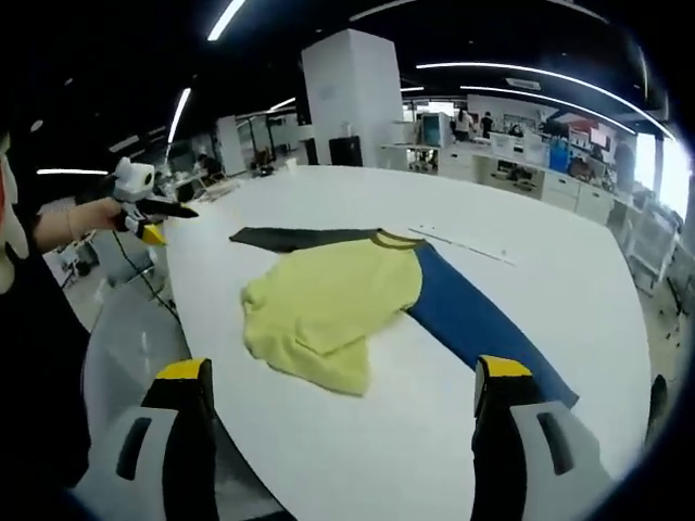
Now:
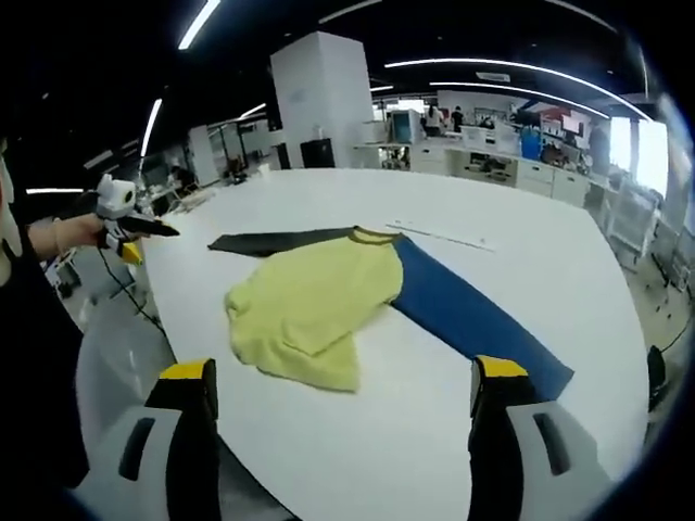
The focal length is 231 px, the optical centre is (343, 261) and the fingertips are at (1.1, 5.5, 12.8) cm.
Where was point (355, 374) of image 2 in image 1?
[365, 379]
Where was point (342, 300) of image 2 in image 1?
[359, 302]
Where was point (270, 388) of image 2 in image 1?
[279, 384]
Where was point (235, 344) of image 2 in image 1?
[247, 338]
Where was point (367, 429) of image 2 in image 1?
[371, 433]
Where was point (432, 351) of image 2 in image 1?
[443, 361]
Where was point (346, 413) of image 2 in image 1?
[353, 414]
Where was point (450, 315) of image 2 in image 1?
[464, 326]
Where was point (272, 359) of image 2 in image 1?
[283, 357]
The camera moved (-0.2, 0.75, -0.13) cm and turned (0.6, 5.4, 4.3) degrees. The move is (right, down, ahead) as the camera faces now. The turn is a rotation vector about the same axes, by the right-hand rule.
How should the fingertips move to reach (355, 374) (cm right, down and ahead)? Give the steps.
Match in image 1: (365, 379)
Lens distortion: small
Without the rotation = (365, 379) rotated by (-0.6, -5.4, -4.3) degrees = (352, 380)
Parallax in y = 380 - 374 = 6 px, too small to triangulate
Estimated depth: about 25.7 cm
Right of the camera: about 1.4 cm
Down from the camera: about 13.8 cm
From the fingertips = (right, down, depth) - fingertips = (1.4, 13.8, 25.7) - (1.1, 5.5, 12.8) = (0.3, 8.3, 12.9) cm
Between the fingers? no
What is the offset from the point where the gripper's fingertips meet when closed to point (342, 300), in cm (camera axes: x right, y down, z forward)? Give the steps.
Match in image 1: (359, 302)
Lens distortion: small
Without the rotation = (359, 302) rotated by (-0.6, -5.4, -4.3) degrees = (340, 304)
Parallax in y = 304 - 300 = 4 px, too small to triangulate
Estimated depth: about 37.8 cm
Right of the camera = (x - centre x) * depth / focal length = (342 - 343) * 37.8 / 231 = -0.2 cm
Down from the camera = (y - centre y) * depth / focal length = (300 - 261) * 37.8 / 231 = 6.4 cm
From the fingertips = (right, down, depth) - fingertips = (-0.2, 6.4, 37.8) - (1.1, 5.5, 12.8) = (-1.3, 0.9, 25.0) cm
Between the fingers? no
